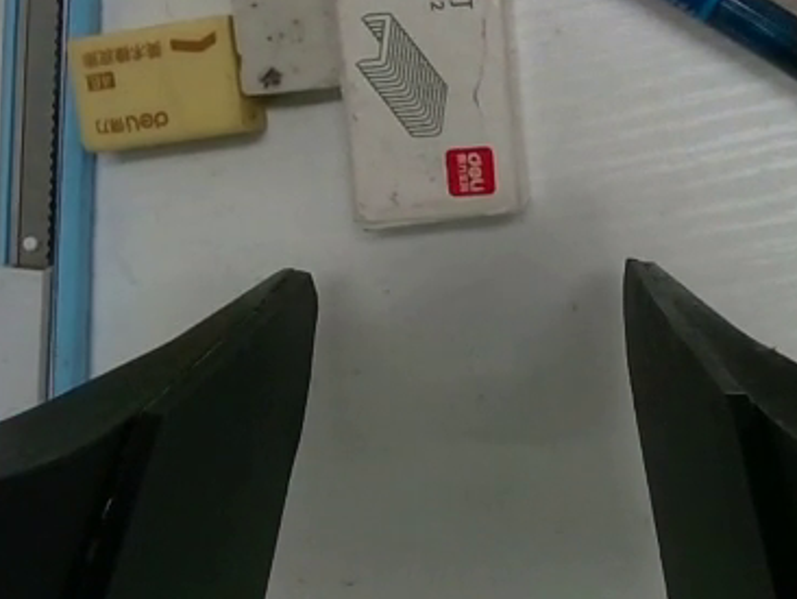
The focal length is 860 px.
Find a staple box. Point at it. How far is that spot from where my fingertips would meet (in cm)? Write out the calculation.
Where the fingertips would meet: pixel (468, 285), depth ≈ 14.9 cm
Staple box: pixel (425, 66), depth ≈ 14.9 cm
Forward = object depth - fingertip depth = 14.9 - 14.9 = 0.0 cm
Right of the fingertips ≈ -0.7 cm
Down from the fingertips ≈ -3.8 cm
Total distance = sqrt(forward^2 + right^2 + down^2) = sqrt(0.0^2 + (-0.7)^2 + (-3.8)^2) = 3.9 cm
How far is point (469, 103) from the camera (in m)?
0.149
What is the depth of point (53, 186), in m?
0.169
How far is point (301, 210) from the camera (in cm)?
17.0
